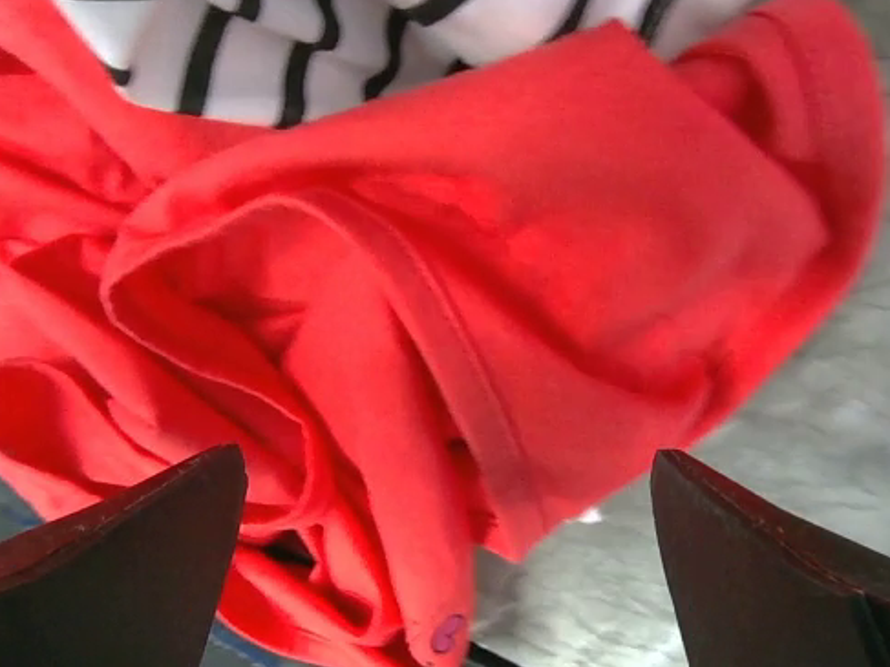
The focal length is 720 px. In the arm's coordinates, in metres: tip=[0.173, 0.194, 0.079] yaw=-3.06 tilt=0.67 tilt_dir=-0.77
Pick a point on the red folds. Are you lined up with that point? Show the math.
Red folds: pixel (474, 306)
Going straight down, the gripper lands at: (466, 443)
Offset right in the image ≈ 0.002 m
Offset up in the image ≈ 0.032 m
Image right, in the arm's axes = (cos(yaw), sin(yaw)) = (cos(-3.06), sin(-3.06)) = (-0.997, -0.082)
Image up, in the arm's axes = (-sin(yaw), cos(yaw)) = (0.082, -0.997)
Move = offset right × image right + offset up × image up = 0.002 × (-0.997, -0.082) + 0.032 × (0.082, -0.997) = (0.001, -0.032) m
Target = tip + move = (0.173, 0.194) + (0.001, -0.032) = (0.174, 0.162) m
Length of the move = √(0.001² + (-0.032)²) = 0.032 m
Lined up (within 0.02 m)? 0.032 ≥ 0.02, so no
